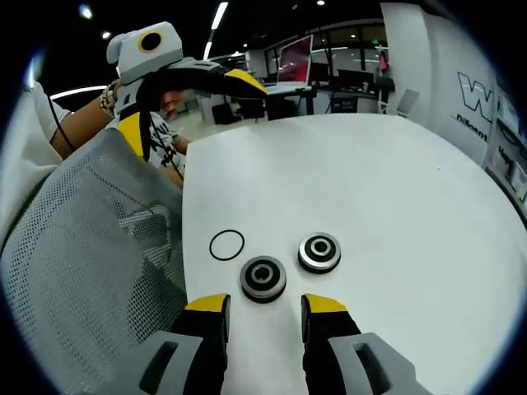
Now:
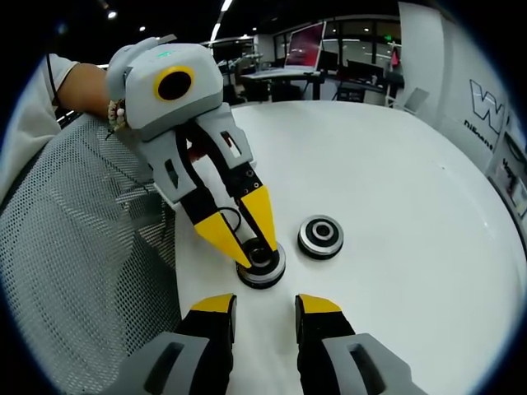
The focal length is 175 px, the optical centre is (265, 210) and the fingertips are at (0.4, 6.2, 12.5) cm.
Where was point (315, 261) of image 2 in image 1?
[315, 275]
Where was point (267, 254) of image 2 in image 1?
[268, 271]
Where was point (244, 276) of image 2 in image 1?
[248, 291]
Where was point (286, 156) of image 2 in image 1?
[283, 176]
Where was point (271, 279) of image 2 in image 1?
[273, 294]
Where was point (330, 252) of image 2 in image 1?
[329, 266]
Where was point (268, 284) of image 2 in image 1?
[271, 298]
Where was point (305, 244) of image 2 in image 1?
[304, 261]
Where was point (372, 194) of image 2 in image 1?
[368, 206]
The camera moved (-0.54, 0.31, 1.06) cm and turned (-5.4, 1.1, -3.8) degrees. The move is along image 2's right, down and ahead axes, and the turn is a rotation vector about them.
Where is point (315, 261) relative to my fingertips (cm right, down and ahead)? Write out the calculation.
Match in image 1: (315, 275)
Lens distortion: too large to triangulate
Estimated depth ≈ 15.2 cm
Right of the camera ≈ 4.6 cm
Down from the camera ≈ 4.7 cm
From the fingertips = (right, down, depth) − fingertips = (4.6, 4.7, 15.2) − (0.4, 6.2, 12.5) = (4.2, -1.5, 2.7) cm
Between the fingers? no
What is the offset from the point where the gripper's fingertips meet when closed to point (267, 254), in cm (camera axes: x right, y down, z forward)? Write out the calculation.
Match in image 1: (268, 271)
Lens distortion: small
With the camera's turn undone = (268, 271) rotated by (5.4, -1.1, 3.8) degrees = (261, 253)
Shift in x = 261 − 267 = -6 px, too small to triangulate
Estimated depth ≈ 13.8 cm
Right of the camera = (x − centre x) × depth ÷ focal length = (267 − 265) × 13.8 ÷ 175 = 0.2 cm
Down from the camera = (y − centre y) × depth ÷ focal length = (254 − 210) × 13.8 ÷ 175 = 3.5 cm
From the fingertips = (right, down, depth) − fingertips = (0.2, 3.5, 13.8) − (0.4, 6.2, 12.5) = (-0.2, -2.7, 1.3) cm
Between the fingers? no
